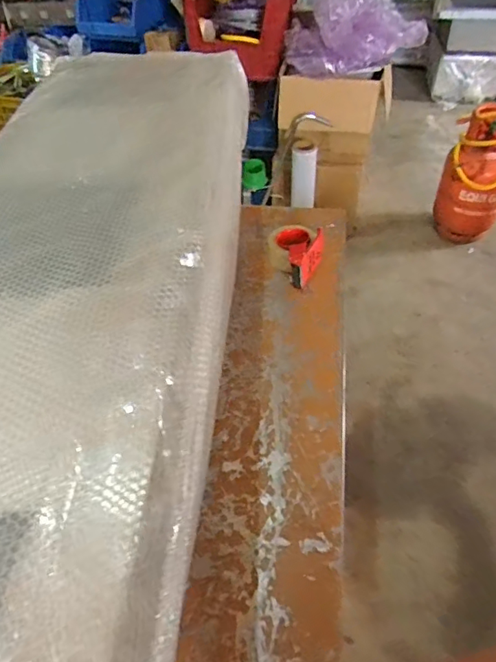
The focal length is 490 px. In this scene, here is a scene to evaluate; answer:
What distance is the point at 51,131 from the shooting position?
106.4cm

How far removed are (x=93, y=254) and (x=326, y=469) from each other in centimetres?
51.3

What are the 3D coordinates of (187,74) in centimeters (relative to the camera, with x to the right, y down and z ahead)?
(-16.1, -68.1, 130.9)

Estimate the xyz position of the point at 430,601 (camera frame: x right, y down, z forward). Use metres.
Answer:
(0.506, 0.747, 1.364)

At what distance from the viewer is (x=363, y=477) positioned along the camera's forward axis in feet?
4.922

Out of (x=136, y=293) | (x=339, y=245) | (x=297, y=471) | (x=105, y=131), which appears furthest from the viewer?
(x=339, y=245)

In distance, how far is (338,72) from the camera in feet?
7.110

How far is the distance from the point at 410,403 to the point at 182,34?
2.136 m

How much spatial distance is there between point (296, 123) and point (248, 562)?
6.768 ft

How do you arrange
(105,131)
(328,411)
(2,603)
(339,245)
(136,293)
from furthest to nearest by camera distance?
(339,245) → (105,131) → (328,411) → (136,293) → (2,603)

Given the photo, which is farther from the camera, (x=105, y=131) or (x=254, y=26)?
(x=254, y=26)

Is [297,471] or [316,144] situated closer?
[297,471]

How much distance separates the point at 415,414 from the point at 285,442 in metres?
1.079

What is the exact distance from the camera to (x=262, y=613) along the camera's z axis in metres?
0.689

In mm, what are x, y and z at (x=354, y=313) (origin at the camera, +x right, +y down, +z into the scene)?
(467, -75, 2164)

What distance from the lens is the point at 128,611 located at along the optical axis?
41.1 centimetres

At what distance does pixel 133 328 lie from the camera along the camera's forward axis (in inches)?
23.82

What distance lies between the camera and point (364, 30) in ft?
7.345

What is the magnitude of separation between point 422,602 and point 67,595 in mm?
1260

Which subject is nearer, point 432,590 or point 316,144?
point 432,590

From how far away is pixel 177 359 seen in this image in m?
0.591

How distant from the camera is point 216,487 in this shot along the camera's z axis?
32.20 inches

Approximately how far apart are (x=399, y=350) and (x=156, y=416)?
58.75 inches
